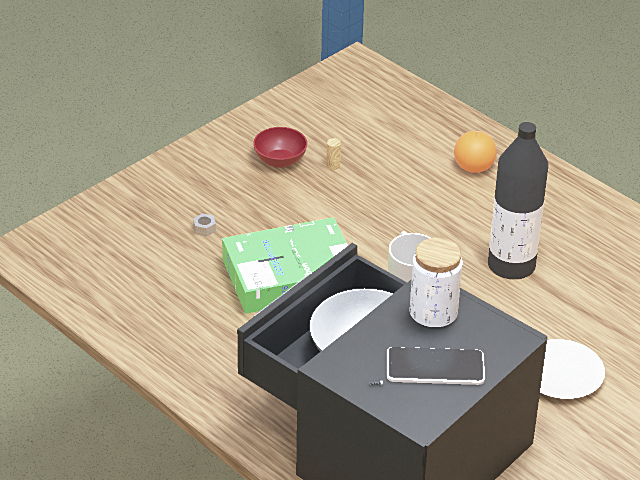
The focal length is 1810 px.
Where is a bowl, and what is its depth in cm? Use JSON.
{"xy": [280, 146], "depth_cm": 355.2}
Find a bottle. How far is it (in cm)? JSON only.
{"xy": [518, 206], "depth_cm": 316.5}
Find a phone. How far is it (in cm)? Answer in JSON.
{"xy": [435, 365], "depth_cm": 275.0}
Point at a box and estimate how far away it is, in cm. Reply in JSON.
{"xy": [278, 259], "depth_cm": 322.5}
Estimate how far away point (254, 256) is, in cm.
323.0
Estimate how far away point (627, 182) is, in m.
4.901
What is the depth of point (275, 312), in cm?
288.1
